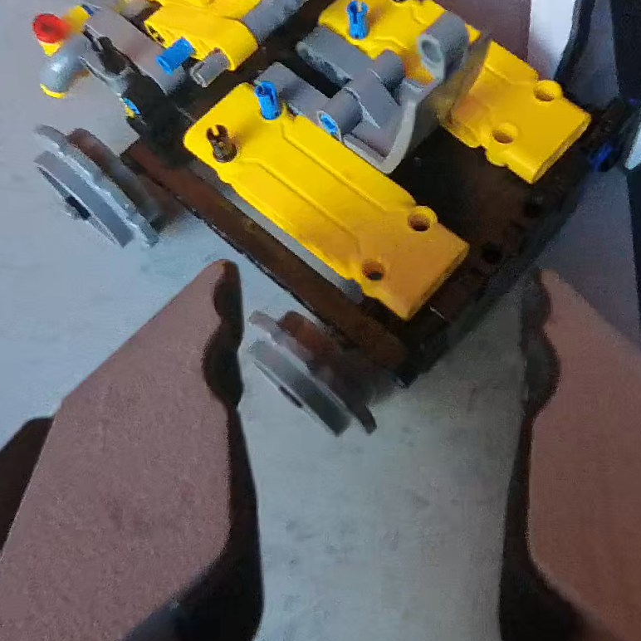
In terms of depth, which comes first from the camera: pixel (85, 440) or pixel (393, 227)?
pixel (85, 440)
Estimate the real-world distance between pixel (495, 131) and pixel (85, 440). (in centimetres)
12.0 cm
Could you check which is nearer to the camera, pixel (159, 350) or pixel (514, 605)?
pixel (514, 605)
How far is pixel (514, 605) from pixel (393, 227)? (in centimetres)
9.7 cm
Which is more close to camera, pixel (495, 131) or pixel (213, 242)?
pixel (495, 131)
